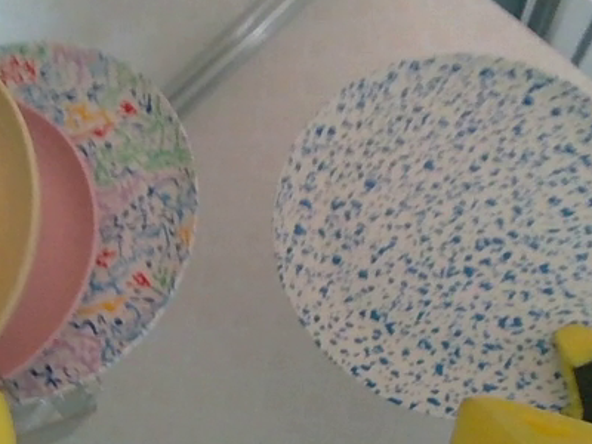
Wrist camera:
depth reading for the point at 326,292: 39 cm
depth reading for the point at 144,170: 38 cm
depth reading for the point at 421,85: 42 cm
depth reading for the point at 483,104: 42 cm
depth reading for the point at 367,273: 39 cm
depth reading for the point at 351,61: 76 cm
the point at 523,136 z distance from camera: 42 cm
